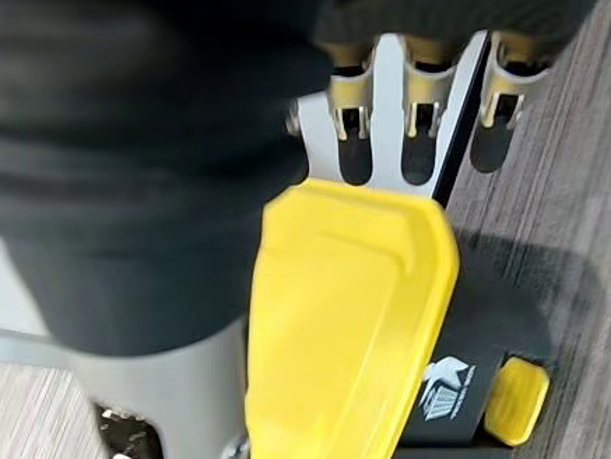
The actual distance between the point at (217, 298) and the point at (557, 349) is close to 65 cm.
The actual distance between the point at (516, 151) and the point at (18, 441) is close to 198 cm.
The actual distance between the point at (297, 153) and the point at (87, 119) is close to 3 cm.
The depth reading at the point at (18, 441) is 171 cm.
